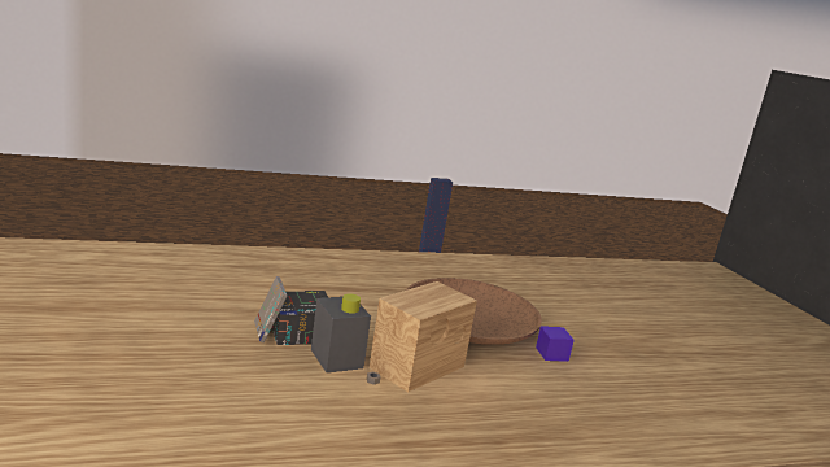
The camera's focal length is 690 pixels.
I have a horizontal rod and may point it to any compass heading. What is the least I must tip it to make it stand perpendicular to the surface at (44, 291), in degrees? 90 degrees
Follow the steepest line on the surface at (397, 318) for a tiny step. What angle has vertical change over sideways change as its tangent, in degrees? 90 degrees
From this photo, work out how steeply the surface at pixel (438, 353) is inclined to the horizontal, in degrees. 90 degrees
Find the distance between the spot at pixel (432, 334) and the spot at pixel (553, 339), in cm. 22cm
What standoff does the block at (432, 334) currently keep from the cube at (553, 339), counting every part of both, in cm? 13cm
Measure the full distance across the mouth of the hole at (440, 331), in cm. 4cm
